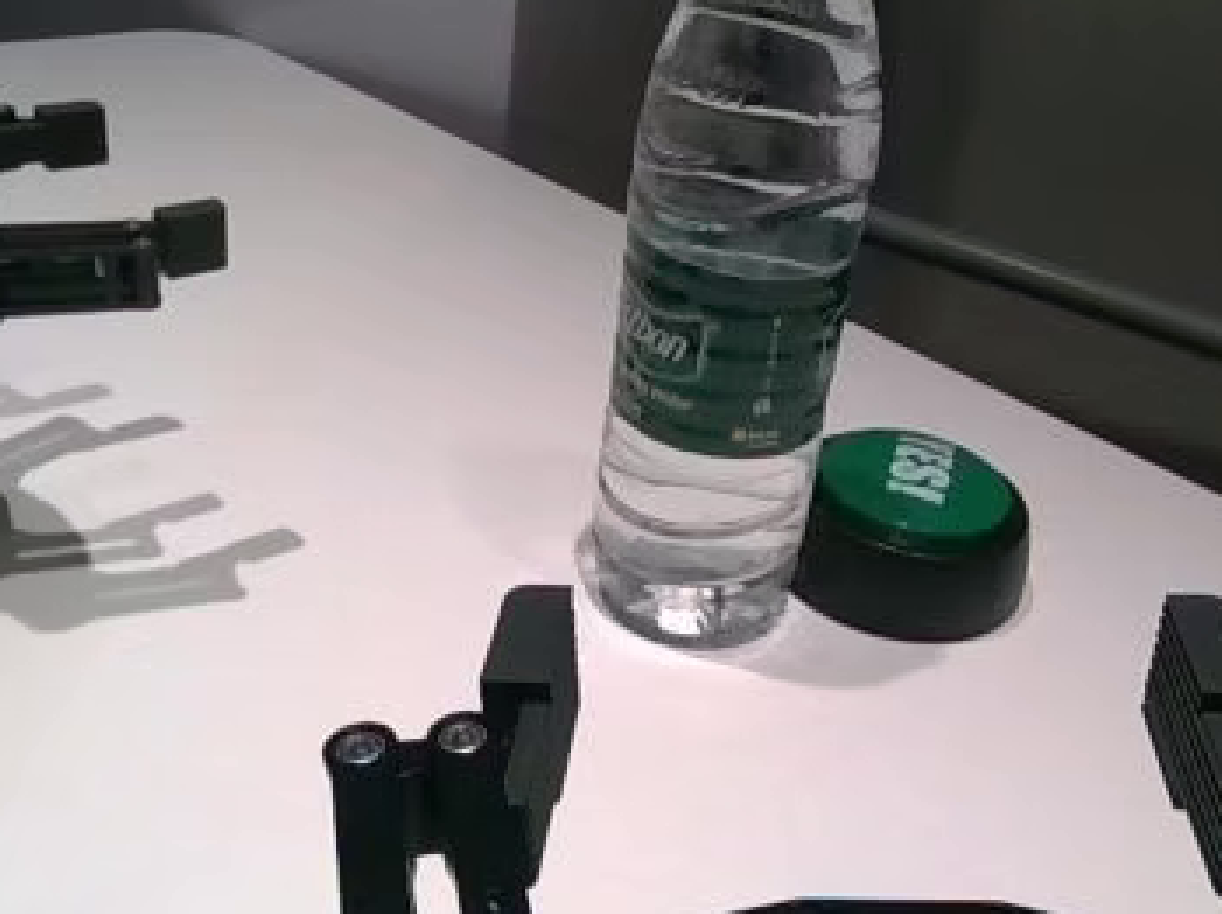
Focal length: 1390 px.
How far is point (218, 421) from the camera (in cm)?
47.2
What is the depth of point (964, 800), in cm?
37.2
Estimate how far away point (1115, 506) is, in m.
0.525
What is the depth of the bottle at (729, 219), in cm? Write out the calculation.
Actual size: about 5.9 cm
Edge pixels: (630, 200), (857, 245)
Size in pixels = sqrt((857 - 630)^2 + (245 - 200)^2) = 231 px
Distance = focal length * actual size / size in pixels = 1390 * 5.9 / 231 = 35.5 cm
